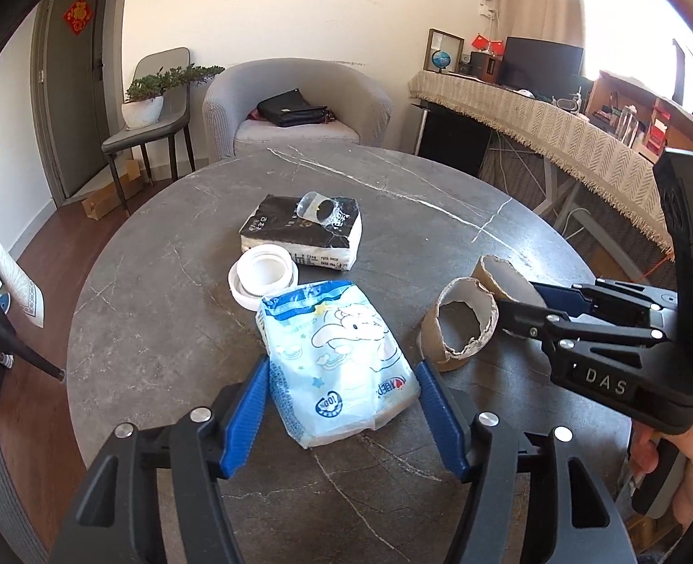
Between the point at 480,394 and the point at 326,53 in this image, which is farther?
the point at 326,53

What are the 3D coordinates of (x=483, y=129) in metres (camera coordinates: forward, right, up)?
(1.328, 0.809, 0.903)

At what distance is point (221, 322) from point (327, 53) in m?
1.630

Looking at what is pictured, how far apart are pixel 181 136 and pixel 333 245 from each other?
1664 mm

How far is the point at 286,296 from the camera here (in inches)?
4.96

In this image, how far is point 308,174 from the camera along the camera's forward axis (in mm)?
285

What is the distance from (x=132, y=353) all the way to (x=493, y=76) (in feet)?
6.331

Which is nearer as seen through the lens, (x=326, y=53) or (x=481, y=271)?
(x=481, y=271)

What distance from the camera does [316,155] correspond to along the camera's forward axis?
0.332 meters

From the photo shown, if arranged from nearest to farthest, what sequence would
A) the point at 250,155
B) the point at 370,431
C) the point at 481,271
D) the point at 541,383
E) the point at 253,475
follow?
the point at 253,475
the point at 370,431
the point at 541,383
the point at 481,271
the point at 250,155

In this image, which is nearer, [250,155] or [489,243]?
[489,243]

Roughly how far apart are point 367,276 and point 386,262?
2.2 centimetres

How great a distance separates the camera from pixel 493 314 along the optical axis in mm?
140

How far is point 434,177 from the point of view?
1.076 ft

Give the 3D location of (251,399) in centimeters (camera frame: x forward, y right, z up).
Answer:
(8.5, -3.2, -4.0)

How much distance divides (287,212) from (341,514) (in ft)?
0.574

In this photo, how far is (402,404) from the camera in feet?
0.337

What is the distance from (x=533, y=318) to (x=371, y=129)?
1.039 m

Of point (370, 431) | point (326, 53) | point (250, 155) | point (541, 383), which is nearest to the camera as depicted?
point (370, 431)

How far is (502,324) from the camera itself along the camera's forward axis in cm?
14.6

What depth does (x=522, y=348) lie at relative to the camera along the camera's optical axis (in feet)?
0.485

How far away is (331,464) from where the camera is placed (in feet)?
0.315

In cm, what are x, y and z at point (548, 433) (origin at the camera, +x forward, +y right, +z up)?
(10.6, 11.2, -8.2)
